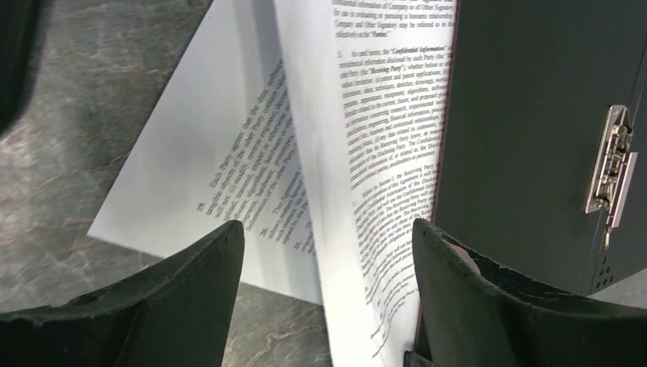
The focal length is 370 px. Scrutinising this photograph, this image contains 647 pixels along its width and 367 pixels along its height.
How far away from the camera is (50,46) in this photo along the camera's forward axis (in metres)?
0.126

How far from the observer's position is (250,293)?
0.186 m

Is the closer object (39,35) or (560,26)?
(39,35)

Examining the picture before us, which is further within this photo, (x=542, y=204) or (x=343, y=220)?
(x=542, y=204)

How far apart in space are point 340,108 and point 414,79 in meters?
0.049

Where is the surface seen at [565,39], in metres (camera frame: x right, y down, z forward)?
(0.173, -0.103, 0.256)

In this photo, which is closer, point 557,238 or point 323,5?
point 323,5

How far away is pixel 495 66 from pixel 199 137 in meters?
0.184

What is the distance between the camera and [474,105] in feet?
0.744

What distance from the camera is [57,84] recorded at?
0.130 m

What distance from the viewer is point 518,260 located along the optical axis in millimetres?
298

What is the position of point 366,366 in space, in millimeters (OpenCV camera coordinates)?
(27, 116, 231)

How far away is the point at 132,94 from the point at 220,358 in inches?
3.99

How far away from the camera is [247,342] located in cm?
19.3

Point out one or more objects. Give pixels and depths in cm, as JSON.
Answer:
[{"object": "folder", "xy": [534, 105], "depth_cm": 25.6}]

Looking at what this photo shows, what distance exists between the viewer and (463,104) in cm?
22.2

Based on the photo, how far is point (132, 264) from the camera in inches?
6.15

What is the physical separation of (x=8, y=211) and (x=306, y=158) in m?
0.117
